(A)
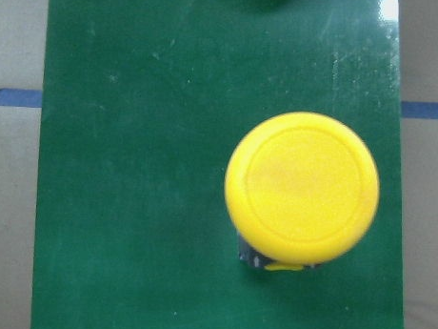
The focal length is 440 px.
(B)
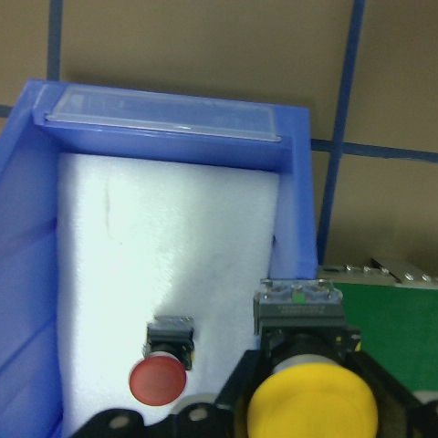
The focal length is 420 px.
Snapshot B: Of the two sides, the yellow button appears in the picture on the right.
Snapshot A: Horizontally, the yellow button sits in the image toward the right.
